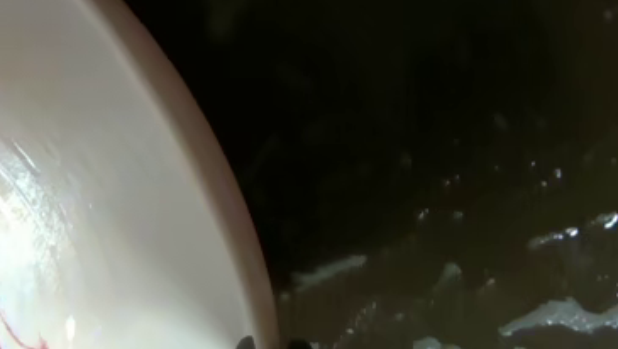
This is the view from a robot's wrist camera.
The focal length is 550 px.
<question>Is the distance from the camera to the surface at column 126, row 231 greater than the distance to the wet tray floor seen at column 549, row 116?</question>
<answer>Yes.</answer>
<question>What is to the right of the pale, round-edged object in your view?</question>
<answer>a dark, shiny surface</answer>
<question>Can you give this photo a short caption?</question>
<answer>A close-up of a smooth, pale curved object against a dark, glistening background.</answer>
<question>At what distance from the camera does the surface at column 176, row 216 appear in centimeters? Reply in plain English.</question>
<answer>The z-distance from the camera to the surface at column 176, row 216 is 9.9 cm.</answer>
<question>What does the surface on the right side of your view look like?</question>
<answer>It is dark and looks wet, with shiny spots and pale streaks.</answer>
